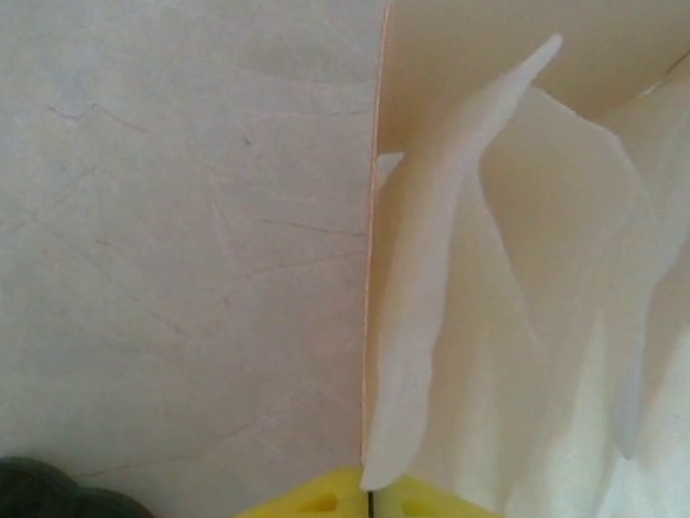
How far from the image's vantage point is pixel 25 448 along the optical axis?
0.192 metres

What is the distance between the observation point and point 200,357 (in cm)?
19.1

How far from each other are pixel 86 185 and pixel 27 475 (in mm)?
83

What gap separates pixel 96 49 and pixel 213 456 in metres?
0.126

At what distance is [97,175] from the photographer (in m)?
0.197

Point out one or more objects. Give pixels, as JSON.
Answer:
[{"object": "filter", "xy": [570, 357]}]

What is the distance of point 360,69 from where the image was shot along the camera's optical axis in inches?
7.68

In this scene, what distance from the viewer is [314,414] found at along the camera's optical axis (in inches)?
7.41

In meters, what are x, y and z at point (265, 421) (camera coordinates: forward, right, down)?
(0.189, -0.023, 0.046)

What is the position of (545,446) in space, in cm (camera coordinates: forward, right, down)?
(13.5, 4.1, 3.9)

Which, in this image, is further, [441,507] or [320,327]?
[320,327]

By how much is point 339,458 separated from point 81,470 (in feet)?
0.245

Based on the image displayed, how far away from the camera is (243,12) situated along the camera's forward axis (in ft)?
0.651

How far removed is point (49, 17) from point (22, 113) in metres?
0.031

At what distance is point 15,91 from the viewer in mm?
200

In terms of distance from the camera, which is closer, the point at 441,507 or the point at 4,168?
the point at 441,507

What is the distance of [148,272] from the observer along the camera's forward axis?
19.4cm
